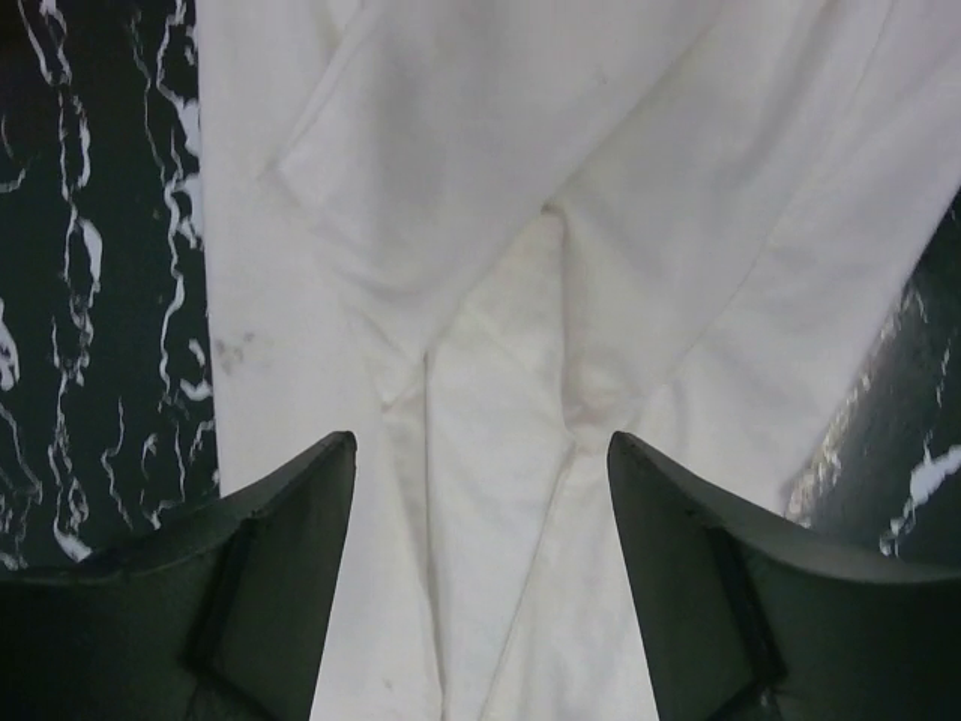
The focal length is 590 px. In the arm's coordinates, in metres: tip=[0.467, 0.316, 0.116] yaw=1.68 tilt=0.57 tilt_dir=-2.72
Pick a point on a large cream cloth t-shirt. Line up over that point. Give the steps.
Large cream cloth t-shirt: at (586, 221)
Spot straight below the gripper: (529, 337)
Offset right in the picture ≈ 0.021 m
Offset up in the picture ≈ 0.046 m
Picture right, in the arm's axes = (cos(yaw), sin(yaw)) = (cos(1.68), sin(1.68)) = (-0.109, 0.994)
Picture up, in the arm's axes = (-sin(yaw), cos(yaw)) = (-0.994, -0.109)
Move = offset right × picture right + offset up × picture up = 0.021 × (-0.109, 0.994) + 0.046 × (-0.994, -0.109) = (-0.048, 0.016) m
New position = tip + move = (0.467, 0.316) + (-0.048, 0.016) = (0.419, 0.332) m
Length of the move = √((-0.048)² + 0.016²) = 0.051 m
Lined up before moving (within 0.02 m)? 0.051 ≥ 0.02, so no
